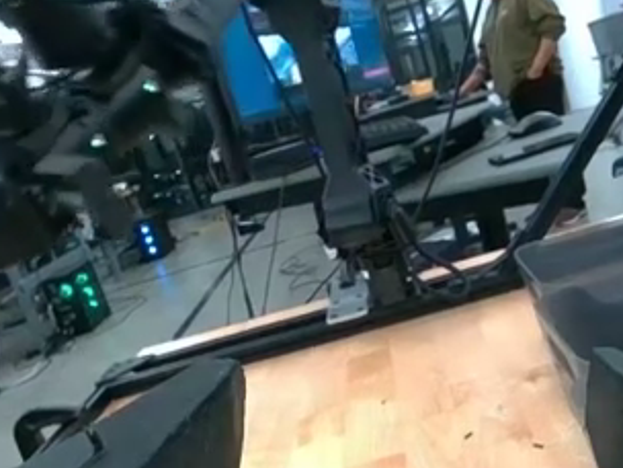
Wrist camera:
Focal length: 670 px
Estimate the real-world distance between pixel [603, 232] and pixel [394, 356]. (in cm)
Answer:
around 23.6 centimeters
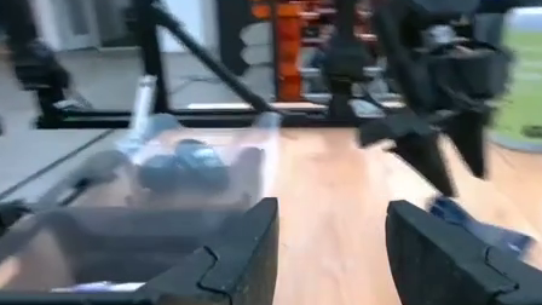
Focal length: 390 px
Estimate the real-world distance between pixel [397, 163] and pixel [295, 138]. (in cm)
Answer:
around 21.0 centimeters
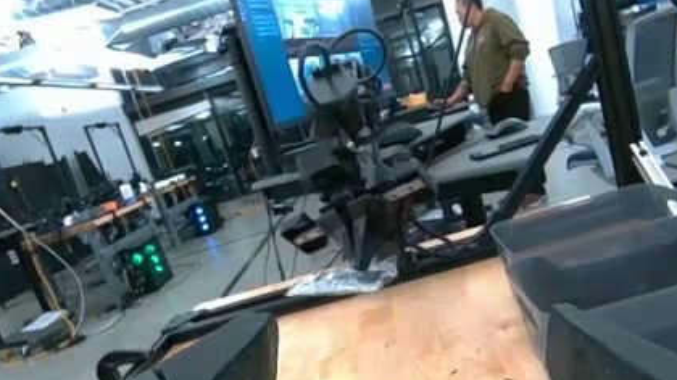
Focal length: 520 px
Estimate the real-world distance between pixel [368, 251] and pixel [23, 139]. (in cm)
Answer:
around 530.3 centimeters
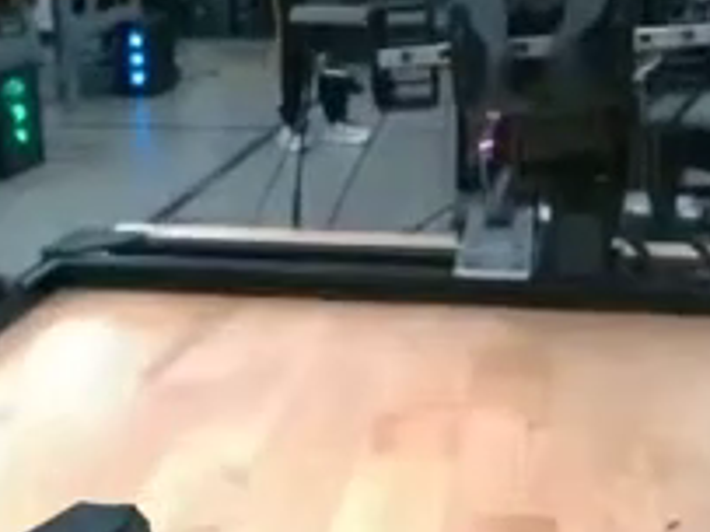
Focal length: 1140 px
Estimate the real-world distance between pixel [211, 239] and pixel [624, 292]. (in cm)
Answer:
around 31.3 centimeters
